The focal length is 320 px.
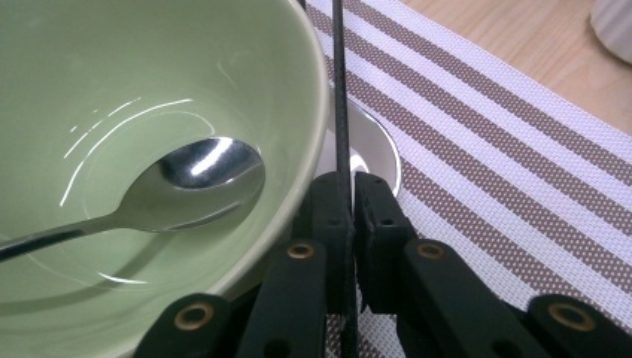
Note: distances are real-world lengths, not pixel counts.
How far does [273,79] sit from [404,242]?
6.9cm

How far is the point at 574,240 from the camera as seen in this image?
131 mm

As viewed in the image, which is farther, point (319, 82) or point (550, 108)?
point (550, 108)

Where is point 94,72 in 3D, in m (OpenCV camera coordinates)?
(-0.084, -0.040, 0.121)

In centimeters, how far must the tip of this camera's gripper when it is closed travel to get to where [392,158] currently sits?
2.4

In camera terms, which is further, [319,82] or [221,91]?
[221,91]

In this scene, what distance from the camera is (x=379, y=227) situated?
0.074 m

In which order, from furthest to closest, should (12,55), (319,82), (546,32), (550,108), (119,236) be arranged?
(546,32) > (550,108) > (119,236) > (12,55) > (319,82)

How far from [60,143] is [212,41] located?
71 millimetres

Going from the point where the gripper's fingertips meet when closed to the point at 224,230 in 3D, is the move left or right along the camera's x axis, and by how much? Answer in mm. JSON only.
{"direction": "left", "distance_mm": 46}

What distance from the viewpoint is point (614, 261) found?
128 millimetres

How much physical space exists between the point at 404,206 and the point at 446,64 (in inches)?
3.32

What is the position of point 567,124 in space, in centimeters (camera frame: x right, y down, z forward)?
(12.0, -2.6, 15.4)

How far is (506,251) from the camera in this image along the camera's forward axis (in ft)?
0.424

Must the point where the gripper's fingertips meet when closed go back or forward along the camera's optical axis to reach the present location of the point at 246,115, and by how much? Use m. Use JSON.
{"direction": "forward", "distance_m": 0.020}

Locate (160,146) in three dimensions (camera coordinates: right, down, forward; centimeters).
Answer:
(-6.6, -1.3, 13.7)

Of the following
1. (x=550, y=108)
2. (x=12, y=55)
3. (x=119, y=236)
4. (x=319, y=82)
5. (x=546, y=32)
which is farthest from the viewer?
(x=546, y=32)

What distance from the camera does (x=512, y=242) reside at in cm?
13.1

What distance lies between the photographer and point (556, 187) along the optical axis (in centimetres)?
14.1

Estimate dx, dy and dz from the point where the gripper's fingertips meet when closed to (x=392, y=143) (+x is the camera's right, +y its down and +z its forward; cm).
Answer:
(1.8, -2.0, 0.4)

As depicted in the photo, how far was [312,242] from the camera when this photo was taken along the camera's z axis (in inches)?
2.84

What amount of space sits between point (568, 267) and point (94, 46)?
0.651ft

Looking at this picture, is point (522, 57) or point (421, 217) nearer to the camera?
point (421, 217)

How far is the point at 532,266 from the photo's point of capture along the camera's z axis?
127mm

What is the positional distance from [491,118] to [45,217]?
0.196 m

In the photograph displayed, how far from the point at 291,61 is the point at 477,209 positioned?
9.9 centimetres

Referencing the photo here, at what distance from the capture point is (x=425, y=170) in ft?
0.473
